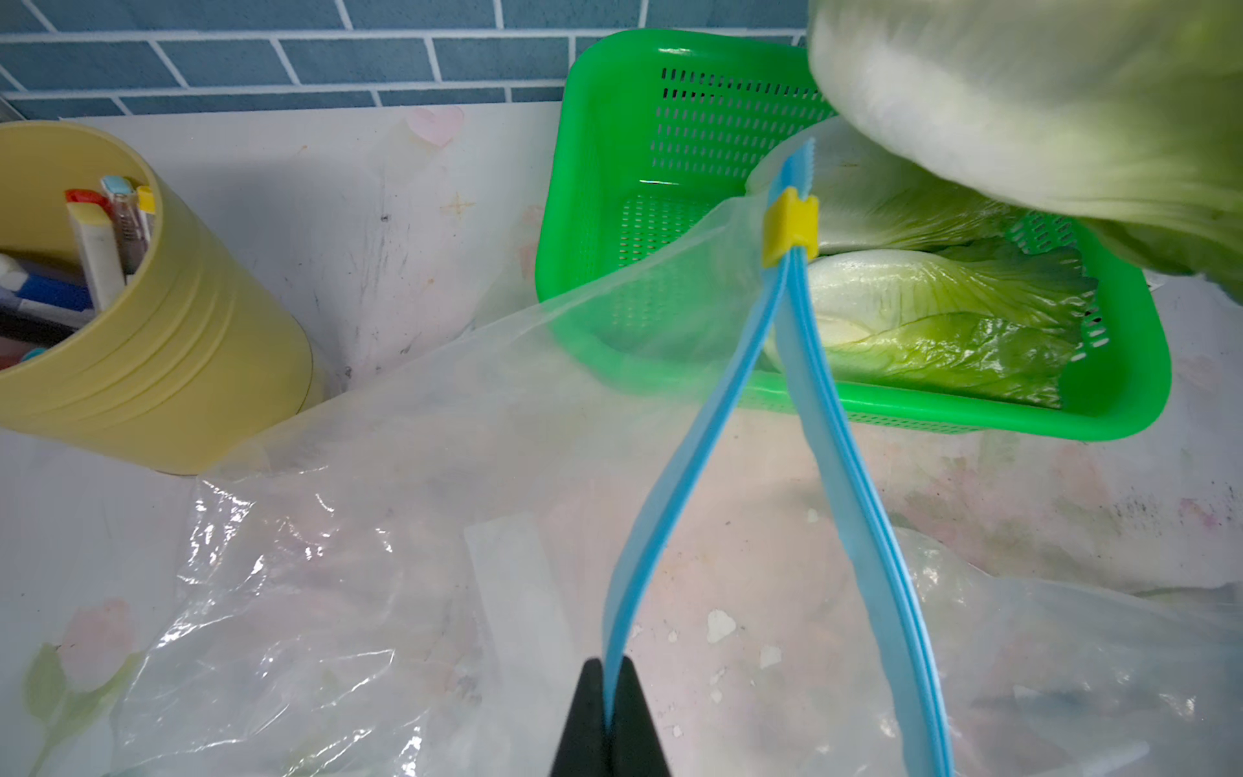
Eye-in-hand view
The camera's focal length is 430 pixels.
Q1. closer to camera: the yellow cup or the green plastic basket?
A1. yellow cup

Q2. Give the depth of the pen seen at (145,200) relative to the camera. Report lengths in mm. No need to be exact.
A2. 190

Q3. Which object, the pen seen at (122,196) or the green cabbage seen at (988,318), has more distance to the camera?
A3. green cabbage

